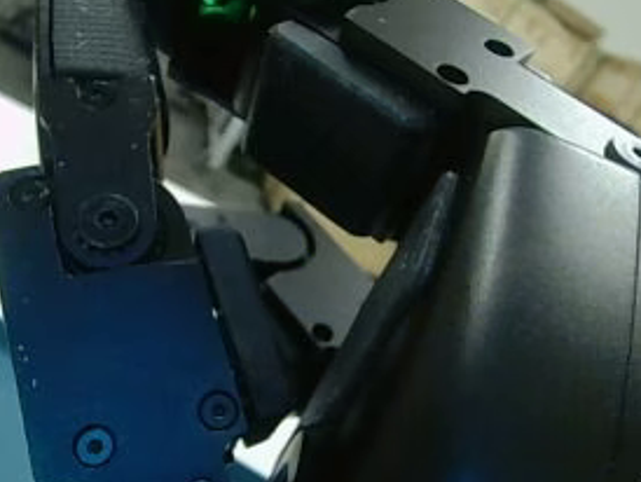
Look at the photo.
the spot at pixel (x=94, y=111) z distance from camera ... 3 inches
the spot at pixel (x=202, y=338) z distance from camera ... 3 inches
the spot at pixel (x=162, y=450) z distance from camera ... 3 inches
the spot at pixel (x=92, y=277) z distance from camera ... 3 inches
